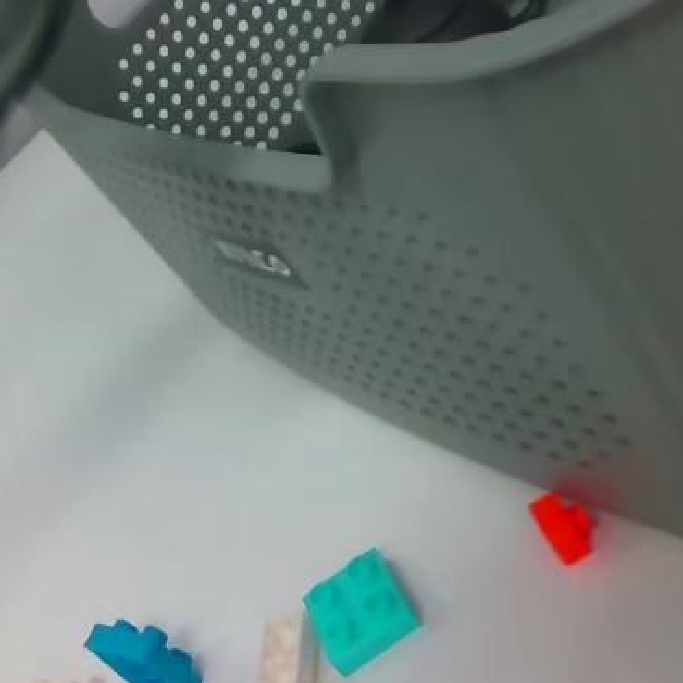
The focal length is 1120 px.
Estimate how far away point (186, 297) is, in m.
0.582
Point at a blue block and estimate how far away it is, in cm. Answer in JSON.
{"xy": [136, 656], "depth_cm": 39.5}
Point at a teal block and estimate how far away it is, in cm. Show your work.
Location: (358, 609)
Opposite edges: (319, 638), (396, 587)
Size in pixels = √((396 - 319)² + (638 - 587)²) = 92 px
Physical size ≈ 3.1 cm
Distance from the camera = focal length × physical size / size in pixels = 1120 × 3.1 / 92 = 37.7 cm
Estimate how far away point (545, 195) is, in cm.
22.4
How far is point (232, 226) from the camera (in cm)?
36.1
